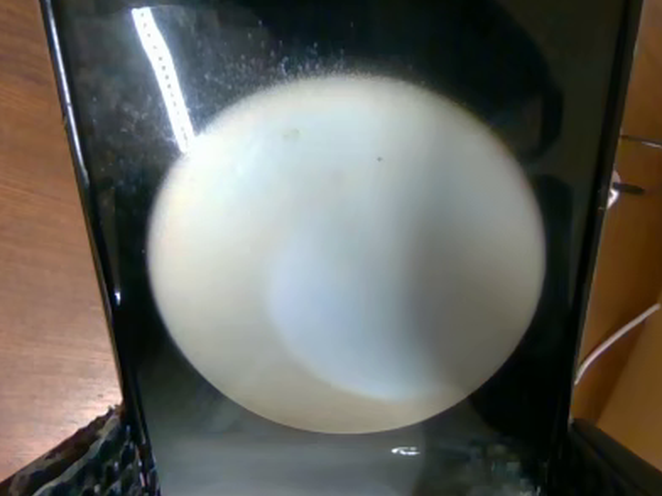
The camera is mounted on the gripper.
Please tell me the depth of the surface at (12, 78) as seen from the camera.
Estimated at 0.317 m.

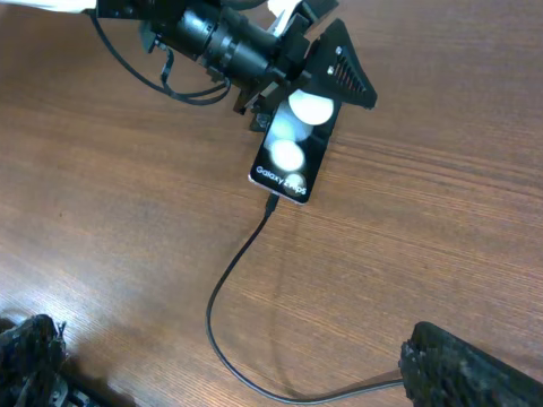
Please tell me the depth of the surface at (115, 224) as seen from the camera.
Estimated at 0.458 m.

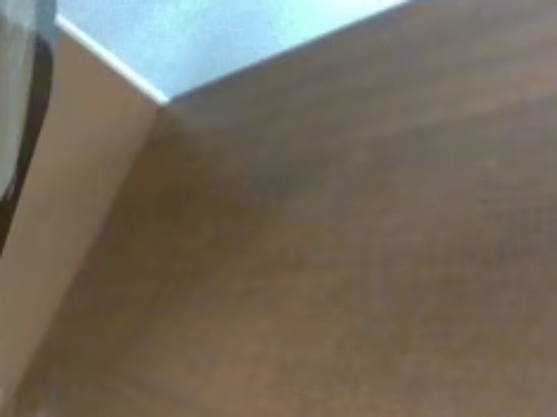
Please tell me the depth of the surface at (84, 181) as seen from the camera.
Estimated at 0.901 m.

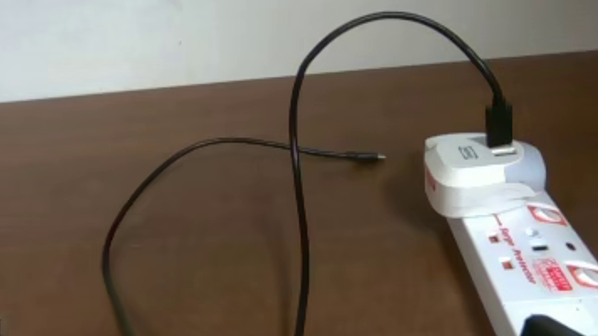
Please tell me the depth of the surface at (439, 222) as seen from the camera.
Estimated at 0.392 m.

